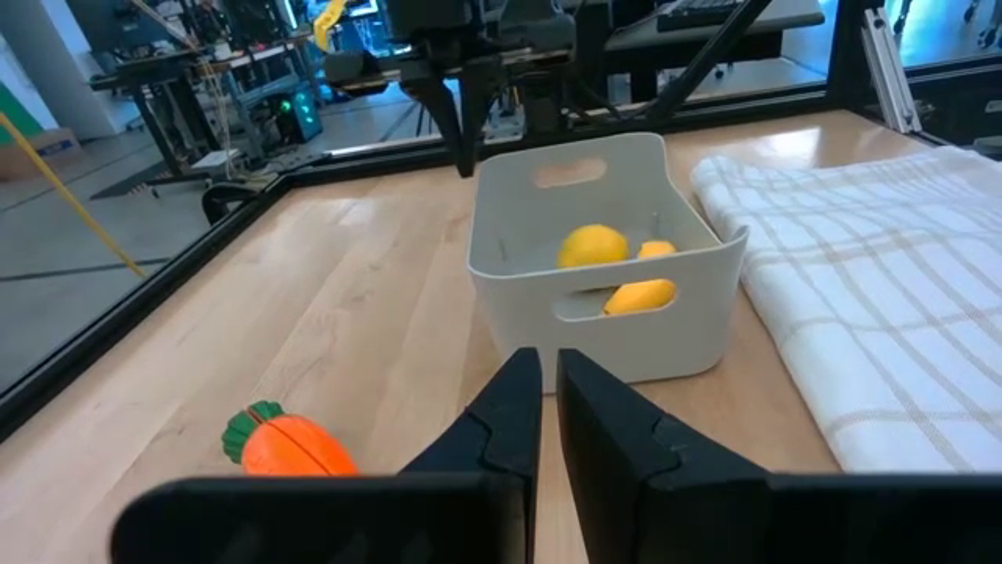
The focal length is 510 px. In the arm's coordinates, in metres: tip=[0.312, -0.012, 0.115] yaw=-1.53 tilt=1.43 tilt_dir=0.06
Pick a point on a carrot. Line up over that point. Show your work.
Carrot: at (290, 444)
Going straight down, the gripper lands: below the image
Gap right in the image: about -0.127 m
Gap up in the image: about 0.089 m
Image right, in the arm's axes = (cos(yaw), sin(yaw)) = (cos(-1.53), sin(-1.53)) = (0.041, -0.999)
Image up, in the arm's axes = (-sin(yaw), cos(yaw)) = (0.999, 0.041)
Move = gap right * image right + gap up * image up = -0.127 * (0.041, -0.999) + 0.089 * (0.999, 0.041) = (0.084, 0.131) m
New position = tip + move = (0.312, -0.012) + (0.084, 0.131) = (0.396, 0.119) m
Distance to move = sqrt(0.084^2 + 0.131^2) = 0.156 m
Lined up already (within 0.02 m)? 0.156 >= 0.02, so no
